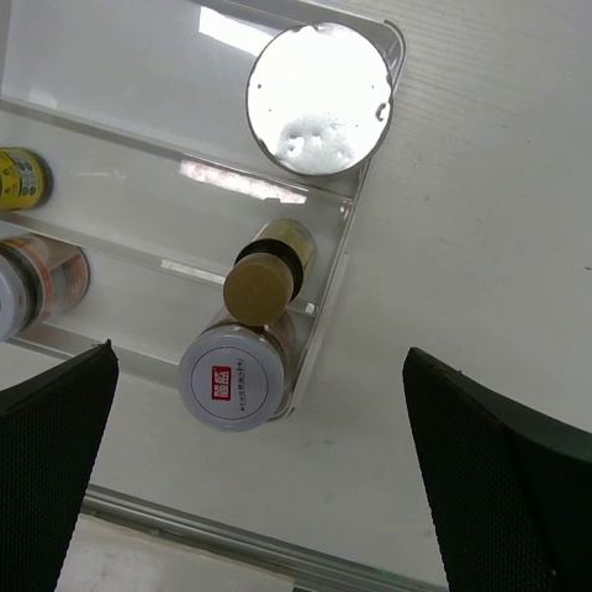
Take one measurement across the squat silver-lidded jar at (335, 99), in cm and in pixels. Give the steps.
True size: about 5.5 cm
Edges: (247, 99), (391, 99)
Size in the image = 391 - 247 = 144 px
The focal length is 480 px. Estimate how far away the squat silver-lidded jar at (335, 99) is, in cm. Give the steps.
Depth = focal length * true size / size in the image = 480 * 5.5 / 144 = 18.3 cm
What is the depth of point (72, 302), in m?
0.354
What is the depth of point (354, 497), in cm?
40.7
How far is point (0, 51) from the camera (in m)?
0.334
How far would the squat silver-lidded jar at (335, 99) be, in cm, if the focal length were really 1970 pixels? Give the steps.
Depth = focal length * true size / size in the image = 1970 * 5.5 / 144 = 75.2 cm
